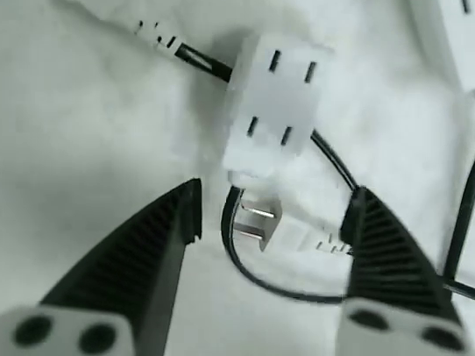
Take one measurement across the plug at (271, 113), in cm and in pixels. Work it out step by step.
Real size ≈ 3.1 cm
Opposite edges: (225, 101), (313, 124)
Size in pixels = √((313 − 225)² + (124 − 101)²) = 91 px
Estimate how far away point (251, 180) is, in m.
0.17
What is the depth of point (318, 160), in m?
0.16
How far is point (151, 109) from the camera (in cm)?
15.8
